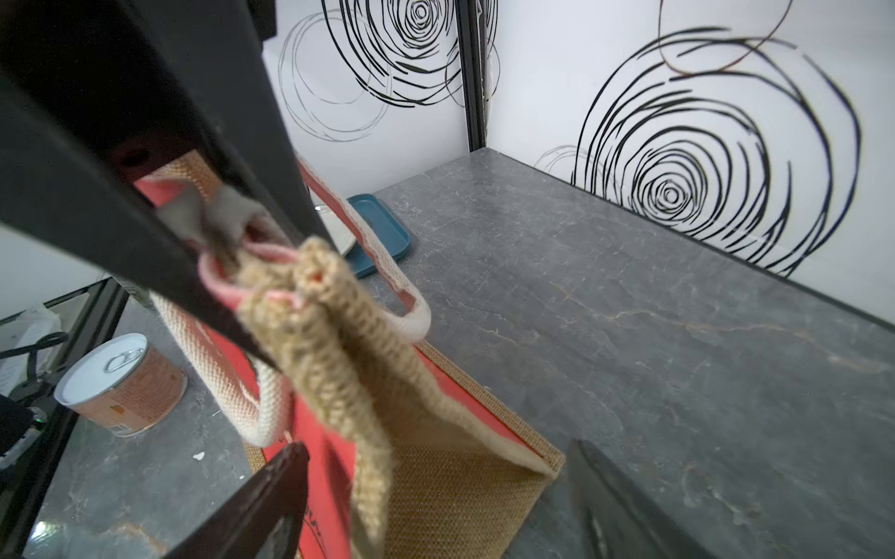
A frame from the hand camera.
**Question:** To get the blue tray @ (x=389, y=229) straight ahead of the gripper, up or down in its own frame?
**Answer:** In the gripper's own frame, pointing straight at the blue tray @ (x=389, y=229) requires the gripper to move down.

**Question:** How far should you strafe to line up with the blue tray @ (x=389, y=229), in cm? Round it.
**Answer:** For the blue tray @ (x=389, y=229): 8 centimeters to the left.

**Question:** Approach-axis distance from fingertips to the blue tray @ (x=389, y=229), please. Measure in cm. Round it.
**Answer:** About 42 centimeters along the axis.

